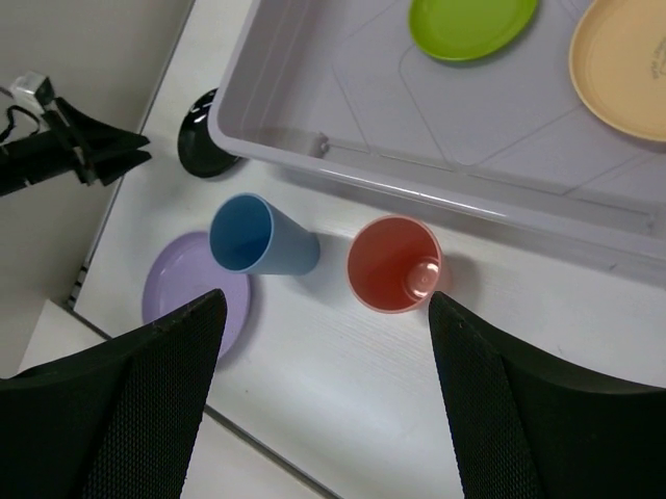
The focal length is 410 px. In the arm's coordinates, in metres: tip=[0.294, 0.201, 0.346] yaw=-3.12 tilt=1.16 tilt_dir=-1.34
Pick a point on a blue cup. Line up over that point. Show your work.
Blue cup: pixel (255, 239)
Going straight down, the gripper lands at: (471, 330)
Error right in the picture ≈ -0.242 m
Error up in the picture ≈ 0.111 m
Picture right, in the arm's axes = (cos(yaw), sin(yaw)) = (cos(-3.12), sin(-3.12)) = (-1.000, -0.022)
Picture up, in the arm's axes = (-sin(yaw), cos(yaw)) = (0.022, -1.000)
Move = error right × picture right + error up × picture up = -0.242 × (-1.000, -0.022) + 0.111 × (0.022, -1.000) = (0.244, -0.106) m
New position = tip + move = (0.294, 0.201) + (0.244, -0.106) = (0.538, 0.095) m
Distance to move = √(0.244² + (-0.106)²) = 0.266 m
Lined up before the move (within 0.02 m)? 0.266 ≥ 0.02, so no
